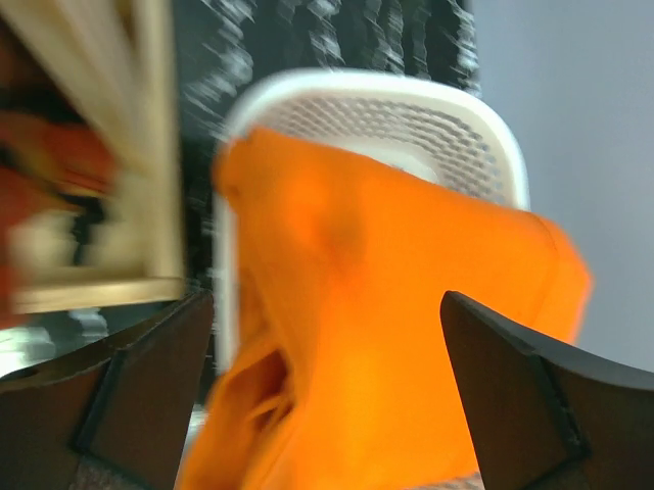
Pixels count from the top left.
Prompt: Of the spot at (x=58, y=460) and the spot at (x=274, y=444), which lies nearer to the camera? Reply in plain English.
Response: the spot at (x=58, y=460)

Prompt: How far from the camera would you say the spot at (x=84, y=262) is, in inches? No need to be exact. Reply in plain English.
Response: It's roughly 12 in from the lens.

Prompt: By how much does the camera's distance to the spot at (x=93, y=54) exceed its distance to the spot at (x=598, y=452), in inches? No need to be exact. Reply in plain English.
Response: 3 in more distance.

Prompt: The spot at (x=84, y=262) and the spot at (x=93, y=54): distance, in inches? No need to be exact. Reply in plain English.
Response: roughly 8 in

Prompt: depth of the spot at (x=406, y=234)
I need it in inches. No need to be exact. Reply in plain English.
Response: Its depth is about 10 in.

Prompt: I want to know how far the spot at (x=169, y=193) is from the camera. I need it in inches. No need to be exact. Reply in plain English.
Response: Close to 11 in.

